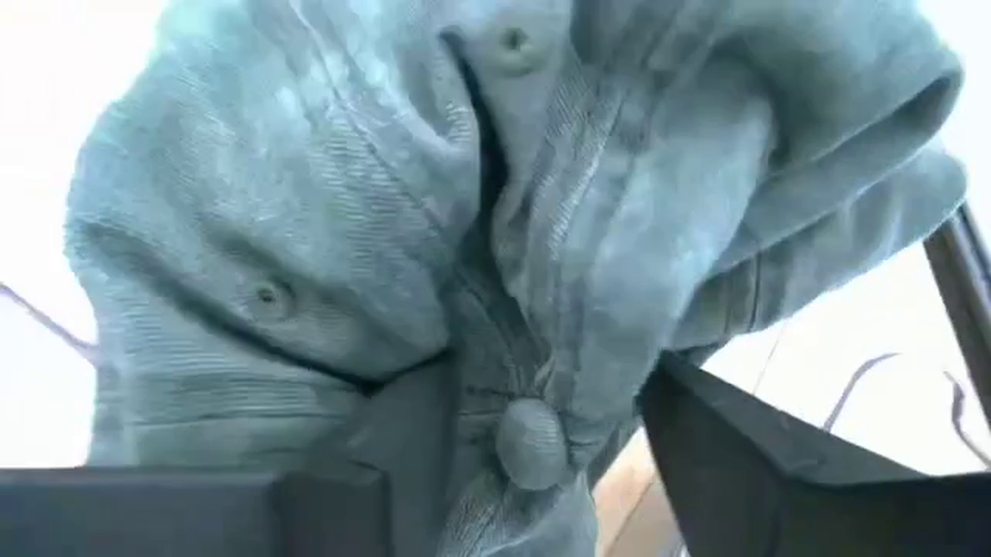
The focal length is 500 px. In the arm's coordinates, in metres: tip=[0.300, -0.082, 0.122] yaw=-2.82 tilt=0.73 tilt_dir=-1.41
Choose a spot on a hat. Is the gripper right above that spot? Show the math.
Hat: pixel (466, 232)
Going straight down, the gripper lands at: (545, 366)
Gap right in the image ≈ -0.020 m
Gap up in the image ≈ 0.017 m
Image right, in the arm's axes = (cos(yaw), sin(yaw)) = (cos(-2.82), sin(-2.82)) = (-0.949, -0.316)
Image up, in the arm's axes = (-sin(yaw), cos(yaw)) = (0.316, -0.949)
Move = gap right * image right + gap up * image up = -0.020 * (-0.949, -0.316) + 0.017 * (0.316, -0.949) = (0.024, -0.010) m
Target = tip + move = (0.300, -0.082) + (0.024, -0.010) = (0.324, -0.092) m
Length of the move = sqrt(0.024^2 + (-0.010)^2) = 0.026 m
Lined up (within 0.02 m)? 0.026 >= 0.02, so no
